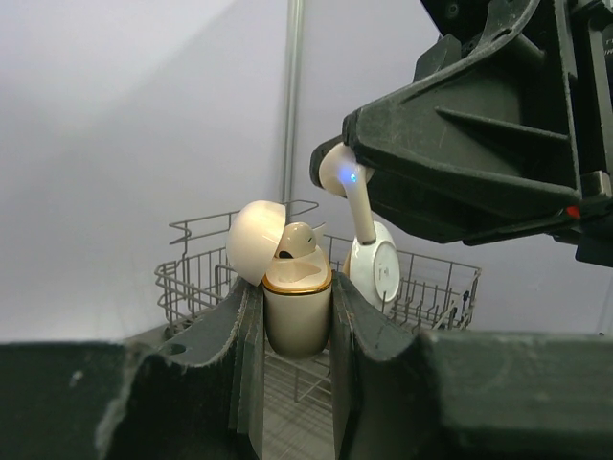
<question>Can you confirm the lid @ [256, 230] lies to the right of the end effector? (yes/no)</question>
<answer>No.</answer>
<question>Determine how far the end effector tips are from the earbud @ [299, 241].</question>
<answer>32 mm.</answer>
